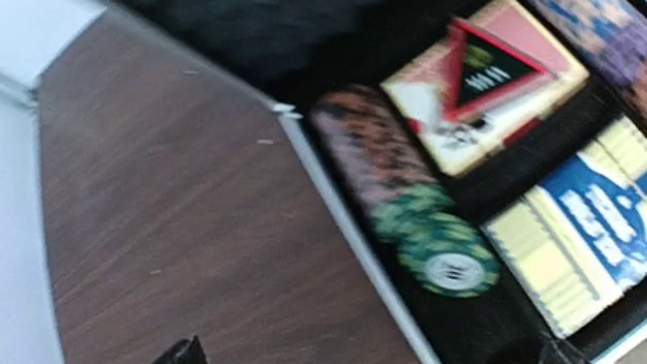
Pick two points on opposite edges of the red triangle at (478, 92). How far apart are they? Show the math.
Real span ≈ 4.7 cm
Edge pixels: (464, 121), (505, 41)
Span in the image = √((505 − 464)² + (121 − 41)²) = 90 px
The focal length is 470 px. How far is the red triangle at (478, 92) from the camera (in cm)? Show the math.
Depth = focal length × real span / span in the image = 470 × 4.7 / 90 = 24.5 cm
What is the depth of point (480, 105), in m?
0.232
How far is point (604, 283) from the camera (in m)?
0.185
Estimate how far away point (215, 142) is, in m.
0.334
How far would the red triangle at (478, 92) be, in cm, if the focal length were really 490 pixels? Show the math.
Depth = focal length × real span / span in the image = 490 × 4.7 / 90 = 25.6 cm
